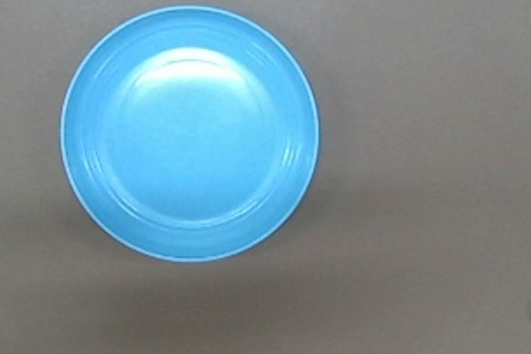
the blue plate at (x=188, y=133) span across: 7.8 in
